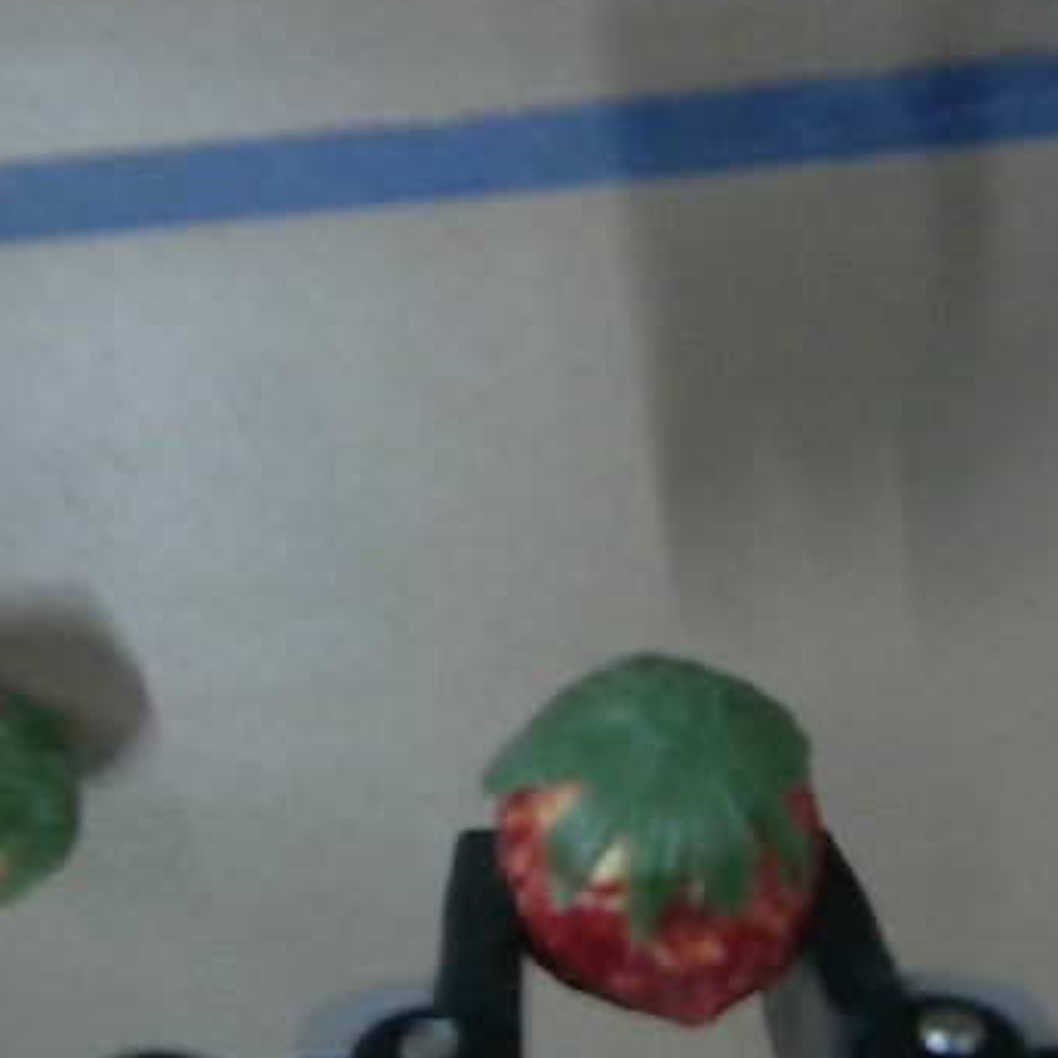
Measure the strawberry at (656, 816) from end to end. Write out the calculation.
Physical size: about 3.2 cm
Edges: (623, 662), (701, 1023)
Size in the image = sqrt((701 - 623)^2 + (1023 - 662)^2) = 369 px
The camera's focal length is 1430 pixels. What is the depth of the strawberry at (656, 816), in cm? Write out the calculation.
Distance = focal length * physical size / size in the image = 1430 * 3.2 / 369 = 12.4 cm
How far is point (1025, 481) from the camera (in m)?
0.18
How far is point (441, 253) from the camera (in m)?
0.17
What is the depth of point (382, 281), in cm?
17.6
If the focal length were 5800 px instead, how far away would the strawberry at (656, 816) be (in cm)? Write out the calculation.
Distance = focal length * physical size / size in the image = 5800 * 3.2 / 369 = 50.3 cm
